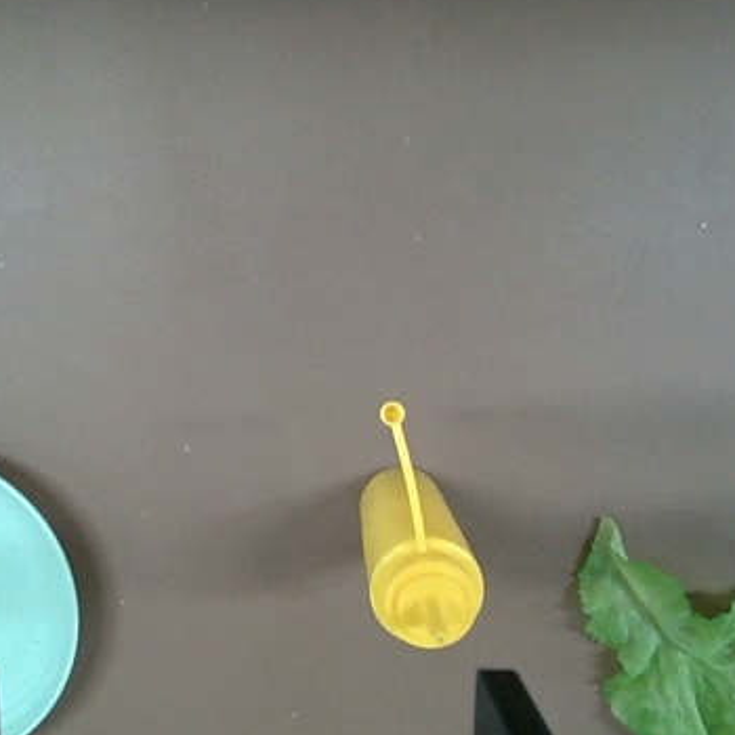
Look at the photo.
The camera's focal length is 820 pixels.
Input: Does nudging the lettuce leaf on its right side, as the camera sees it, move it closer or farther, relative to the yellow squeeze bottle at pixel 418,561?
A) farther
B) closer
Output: B
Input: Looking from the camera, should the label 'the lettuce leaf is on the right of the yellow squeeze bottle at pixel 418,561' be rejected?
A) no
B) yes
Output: A
